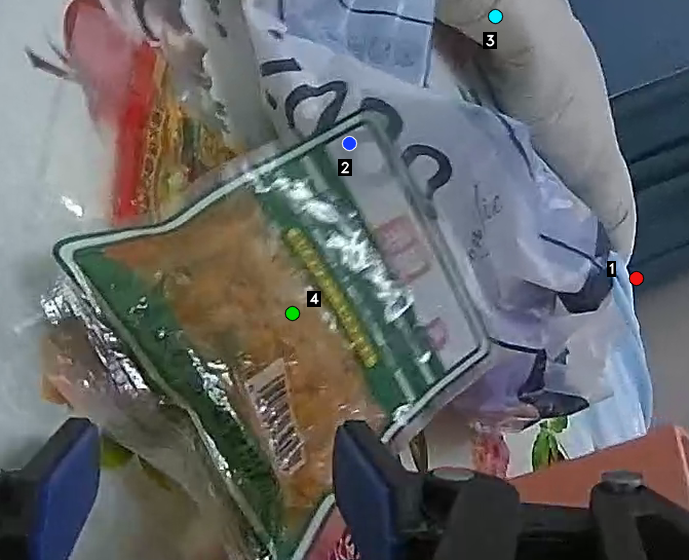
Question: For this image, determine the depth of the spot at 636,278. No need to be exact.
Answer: 90 in

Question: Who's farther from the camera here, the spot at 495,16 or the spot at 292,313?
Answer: the spot at 495,16

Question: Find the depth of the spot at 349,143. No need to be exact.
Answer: 10 in

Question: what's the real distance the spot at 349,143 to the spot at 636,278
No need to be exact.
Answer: 88 in

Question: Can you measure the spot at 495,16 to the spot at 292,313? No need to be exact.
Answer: 16 in

